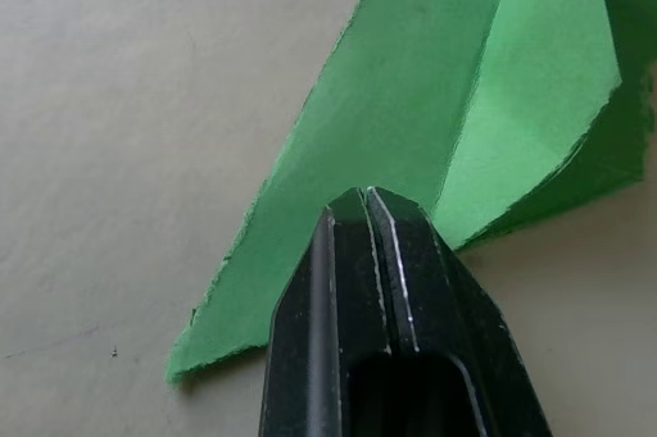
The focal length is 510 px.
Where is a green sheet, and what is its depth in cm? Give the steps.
Location: (481, 91)
Edges: (314, 87), (553, 212)
Apparent size = sqrt((553 - 314)^2 + (212 - 87)^2) = 270 px
Physical size ≈ 5.8 cm
Distance = focal length * physical size / apparent size = 510 * 5.8 / 270 = 11.0 cm
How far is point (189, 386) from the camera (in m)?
0.09
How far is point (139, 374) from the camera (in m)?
0.09
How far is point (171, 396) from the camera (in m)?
0.09
